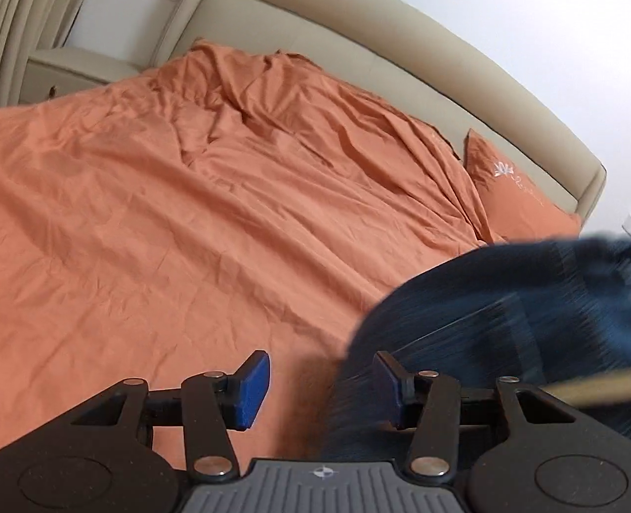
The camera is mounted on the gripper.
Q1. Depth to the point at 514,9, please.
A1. 107.3 centimeters

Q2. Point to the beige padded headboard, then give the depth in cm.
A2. 370,40, 110.4 centimeters

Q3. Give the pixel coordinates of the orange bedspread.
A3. 122,236

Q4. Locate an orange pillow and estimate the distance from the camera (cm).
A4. 513,192, 116.4 centimeters

